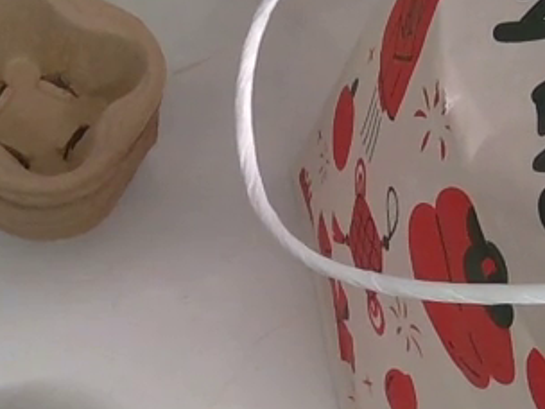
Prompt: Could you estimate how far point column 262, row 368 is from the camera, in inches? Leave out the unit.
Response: 14.3

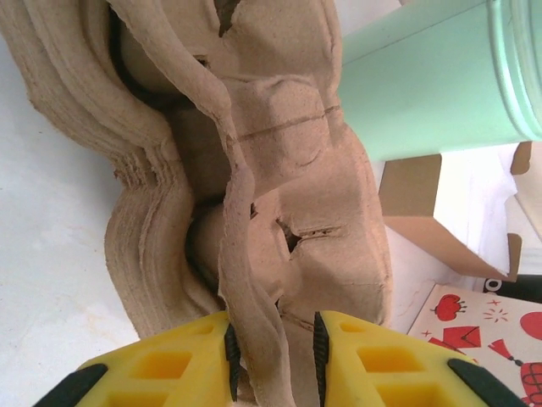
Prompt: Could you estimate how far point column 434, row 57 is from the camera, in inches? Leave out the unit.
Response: 7.0

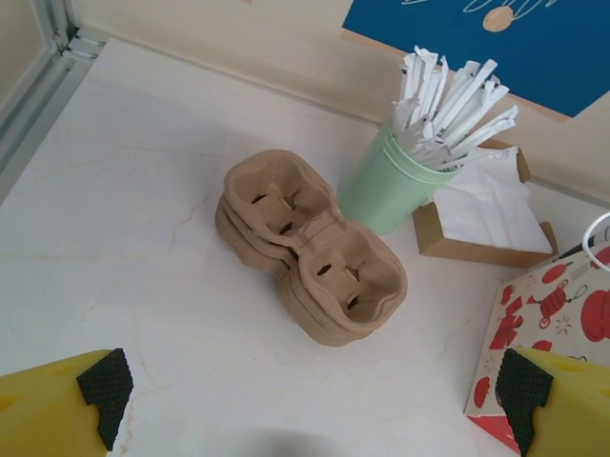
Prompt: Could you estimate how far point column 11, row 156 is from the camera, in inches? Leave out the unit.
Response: 17.3

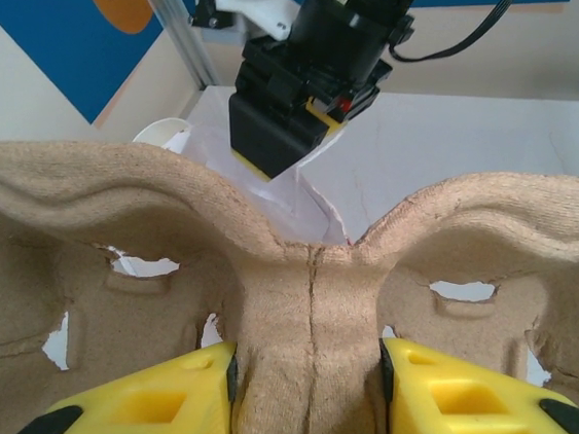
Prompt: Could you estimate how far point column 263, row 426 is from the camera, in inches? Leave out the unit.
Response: 3.0

